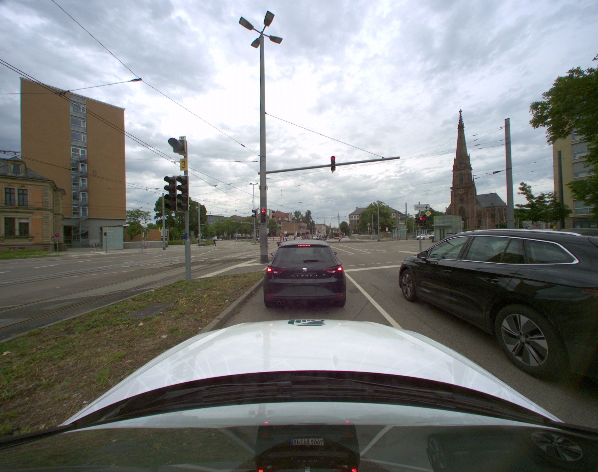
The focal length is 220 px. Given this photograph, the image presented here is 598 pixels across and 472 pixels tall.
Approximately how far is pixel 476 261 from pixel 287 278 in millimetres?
3076

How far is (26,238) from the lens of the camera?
32.1m

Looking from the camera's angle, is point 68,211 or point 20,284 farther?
point 68,211

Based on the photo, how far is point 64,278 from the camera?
1027 cm

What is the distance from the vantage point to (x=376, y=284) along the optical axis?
7149 millimetres

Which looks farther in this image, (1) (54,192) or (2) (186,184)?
(1) (54,192)

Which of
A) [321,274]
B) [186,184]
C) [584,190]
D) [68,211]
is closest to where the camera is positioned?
[321,274]

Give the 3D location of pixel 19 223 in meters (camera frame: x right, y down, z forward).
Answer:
(-40.40, -1.62, 31.91)

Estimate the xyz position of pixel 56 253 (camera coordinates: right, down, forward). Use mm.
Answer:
(-38353, 2835, 34731)

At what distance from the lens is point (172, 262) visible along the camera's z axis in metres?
15.6

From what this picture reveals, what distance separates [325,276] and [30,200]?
4930cm

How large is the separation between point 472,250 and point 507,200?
1958cm

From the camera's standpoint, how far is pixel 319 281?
4.25 meters

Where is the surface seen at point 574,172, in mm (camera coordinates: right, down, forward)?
(39548, -8972, 32653)

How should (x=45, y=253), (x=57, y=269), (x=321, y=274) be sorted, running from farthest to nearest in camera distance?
(x=45, y=253) > (x=57, y=269) > (x=321, y=274)

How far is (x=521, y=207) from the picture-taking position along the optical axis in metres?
20.6

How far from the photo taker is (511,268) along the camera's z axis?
271 centimetres

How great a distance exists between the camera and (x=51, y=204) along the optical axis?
121 ft

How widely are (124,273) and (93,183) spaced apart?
6657 cm

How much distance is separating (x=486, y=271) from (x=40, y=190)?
51.7 meters

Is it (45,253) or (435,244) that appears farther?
(45,253)

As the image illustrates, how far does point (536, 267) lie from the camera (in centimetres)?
244

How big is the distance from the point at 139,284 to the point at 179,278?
1.29 metres
